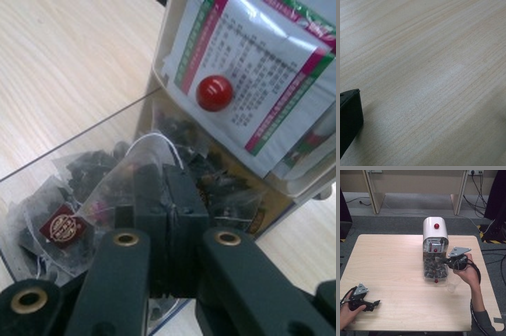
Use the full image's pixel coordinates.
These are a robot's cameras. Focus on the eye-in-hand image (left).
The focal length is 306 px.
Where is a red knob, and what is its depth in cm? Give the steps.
Pixel: (215, 93)
Endpoints: (215, 76), (215, 111)
Size in the image = 111 − 76 = 35 px
Physical size ≈ 1.6 cm
Distance = focal length × physical size / size in the image = 306 × 1.6 / 35 = 14.0 cm
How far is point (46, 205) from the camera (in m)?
0.167
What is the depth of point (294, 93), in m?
0.125
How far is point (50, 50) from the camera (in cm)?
36.4
